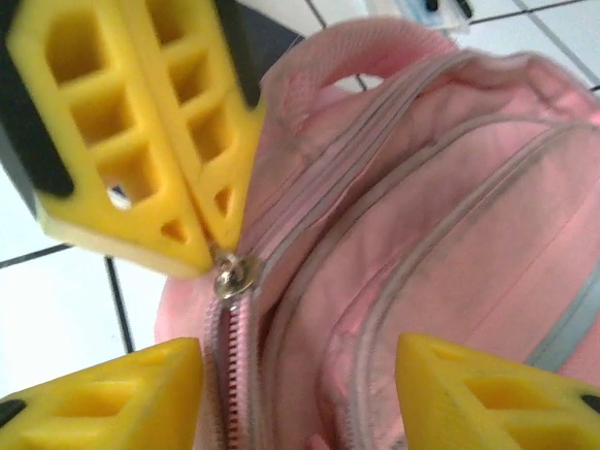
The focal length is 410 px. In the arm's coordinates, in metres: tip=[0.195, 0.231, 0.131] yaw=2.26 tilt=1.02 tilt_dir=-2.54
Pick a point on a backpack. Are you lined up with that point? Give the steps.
Backpack: at (438, 201)
Where the gripper would land if it went straight down: (278, 383)
Gap right in the image ≈ 0.062 m
Gap up in the image ≈ 0.066 m
Image right, in the arm's axes = (cos(yaw), sin(yaw)) = (cos(2.26), sin(2.26)) = (-0.636, 0.772)
Image up, in the arm's axes = (-sin(yaw), cos(yaw)) = (-0.772, -0.636)
Move = gap right × image right + gap up × image up = 0.062 × (-0.636, 0.772) + 0.066 × (-0.772, -0.636) = (-0.090, 0.006) m
Target = tip + move = (0.195, 0.231) + (-0.090, 0.006) = (0.105, 0.237) m
Length of the move = √((-0.090)² + 0.006²) = 0.090 m
Lined up (within 0.02 m)? 0.090 ≥ 0.02, so no
